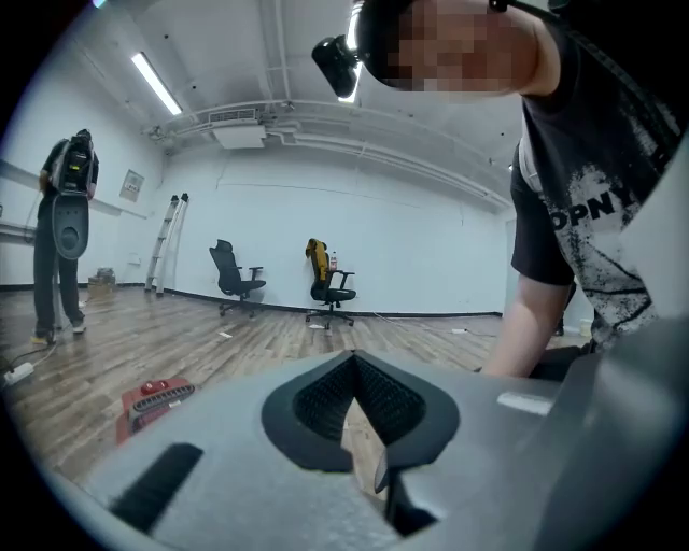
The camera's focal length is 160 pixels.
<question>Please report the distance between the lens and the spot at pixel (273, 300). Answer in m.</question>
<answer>approx. 2.440 metres</answer>
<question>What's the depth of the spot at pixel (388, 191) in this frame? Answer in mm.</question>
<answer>approx. 2670 millimetres</answer>
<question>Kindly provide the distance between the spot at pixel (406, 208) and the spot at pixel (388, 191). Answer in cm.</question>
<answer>approx. 45.1 centimetres</answer>
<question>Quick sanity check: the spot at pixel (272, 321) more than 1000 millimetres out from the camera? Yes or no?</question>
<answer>yes</answer>
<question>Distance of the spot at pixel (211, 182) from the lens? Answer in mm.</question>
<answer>approx. 2130 millimetres</answer>
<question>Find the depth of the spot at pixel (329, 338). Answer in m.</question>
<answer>approx. 1.596 metres</answer>
